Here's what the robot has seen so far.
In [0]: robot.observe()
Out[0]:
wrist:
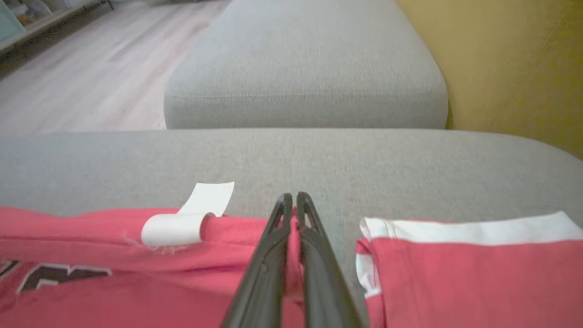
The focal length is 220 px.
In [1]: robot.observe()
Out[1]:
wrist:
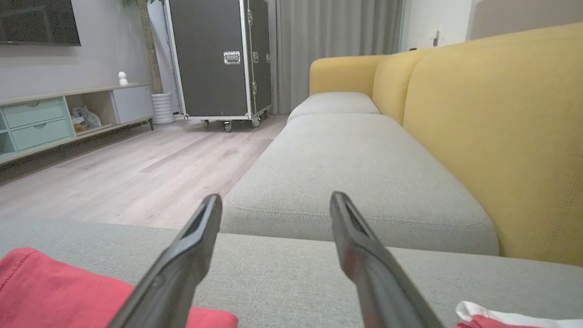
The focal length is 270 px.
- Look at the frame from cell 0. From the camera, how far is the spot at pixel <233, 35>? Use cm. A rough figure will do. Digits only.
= 49
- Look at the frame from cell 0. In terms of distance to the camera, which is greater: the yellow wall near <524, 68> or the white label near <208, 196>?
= yellow wall
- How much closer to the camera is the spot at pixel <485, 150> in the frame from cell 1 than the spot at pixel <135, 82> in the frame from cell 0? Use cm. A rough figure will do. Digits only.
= 52
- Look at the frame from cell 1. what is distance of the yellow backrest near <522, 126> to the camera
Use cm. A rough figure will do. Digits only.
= 51
